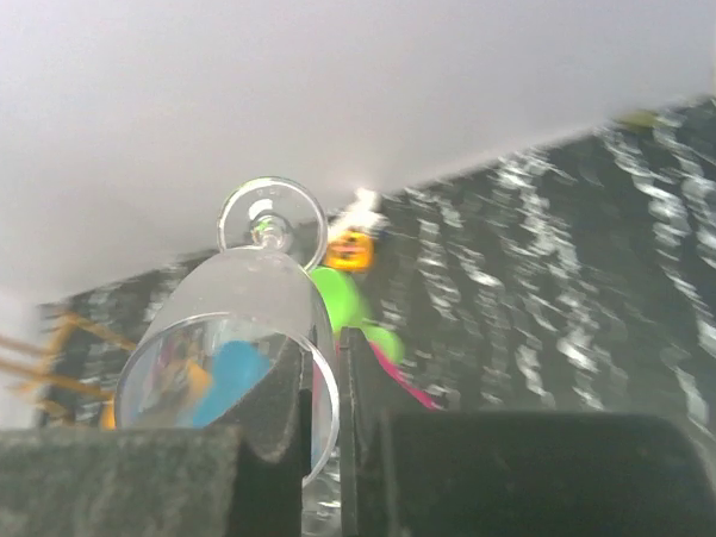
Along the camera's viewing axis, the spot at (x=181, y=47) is 55.5 centimeters out.
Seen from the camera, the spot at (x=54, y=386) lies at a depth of 88.2 centimeters.
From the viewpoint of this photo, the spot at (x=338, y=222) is 77.5 centimeters away.
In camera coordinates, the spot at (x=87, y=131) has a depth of 64.4 centimeters.
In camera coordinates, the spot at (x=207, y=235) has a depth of 85.2 centimeters.
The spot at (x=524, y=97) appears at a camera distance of 64.7 centimeters.
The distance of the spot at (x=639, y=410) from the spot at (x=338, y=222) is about 45.1 centimeters.
